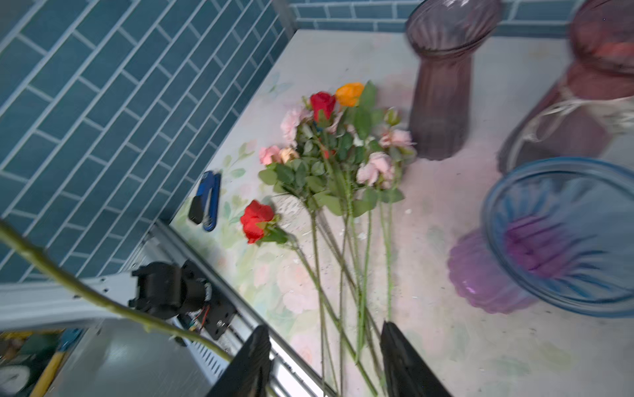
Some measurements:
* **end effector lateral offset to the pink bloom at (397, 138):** 5.5 in to the right.
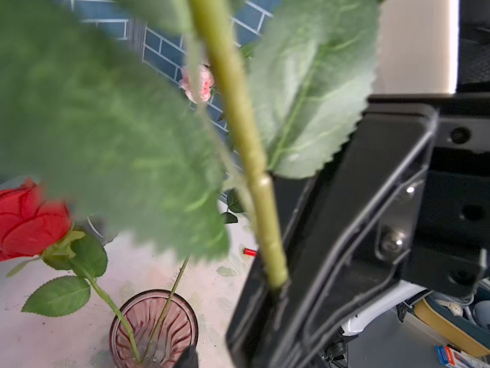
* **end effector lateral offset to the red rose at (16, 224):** 7.2 in to the left.
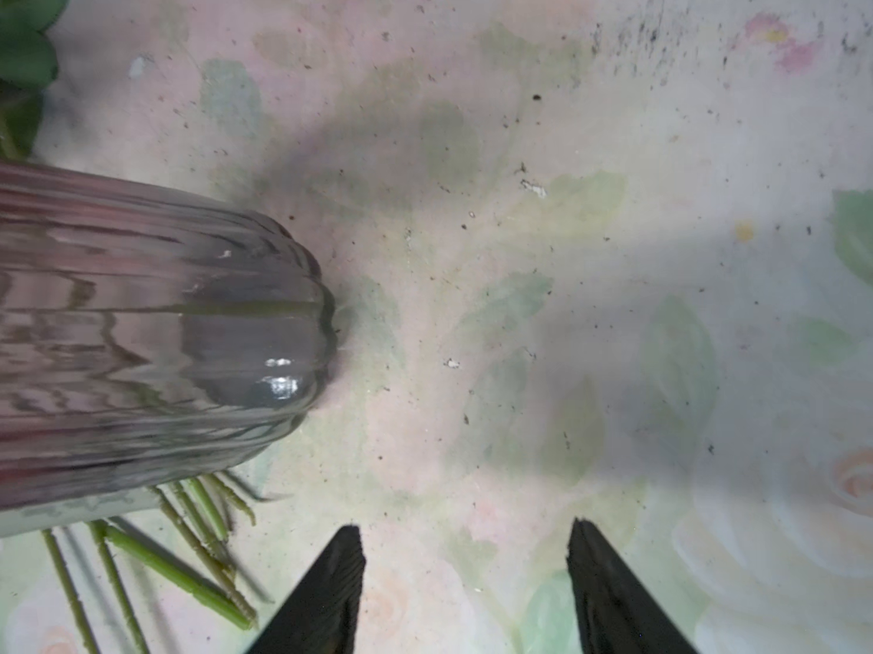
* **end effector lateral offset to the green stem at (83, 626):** 7.4 in to the left.
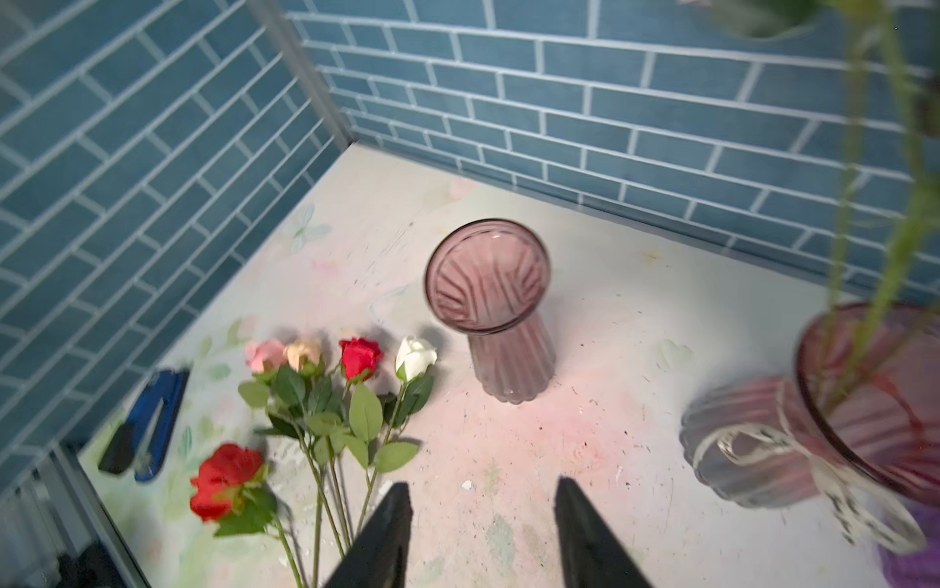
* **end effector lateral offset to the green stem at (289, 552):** 8.7 in to the left.
